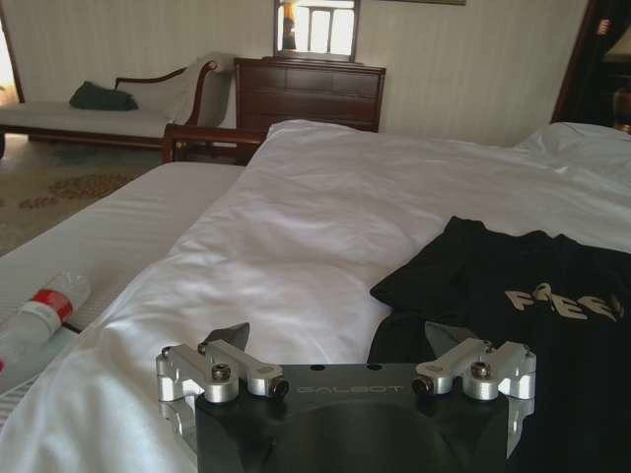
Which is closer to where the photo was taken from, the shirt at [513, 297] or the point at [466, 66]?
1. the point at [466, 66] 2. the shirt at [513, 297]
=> 2.
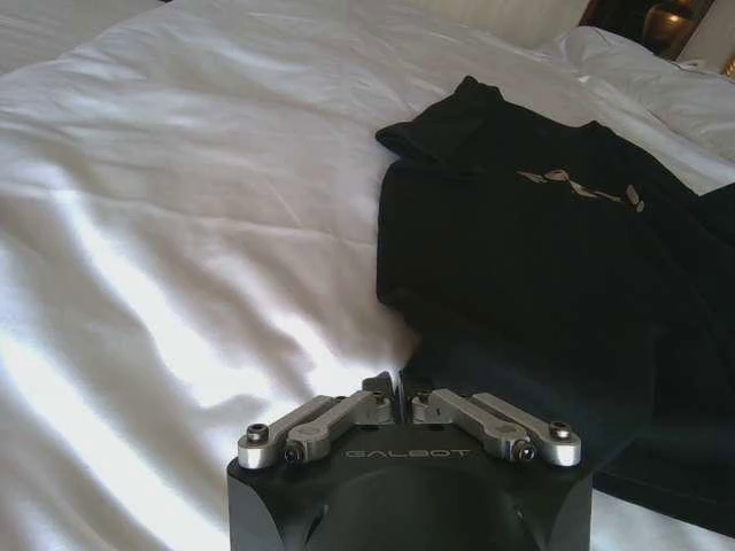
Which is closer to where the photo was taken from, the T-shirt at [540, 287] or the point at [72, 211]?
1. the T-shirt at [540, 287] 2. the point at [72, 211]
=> 2.
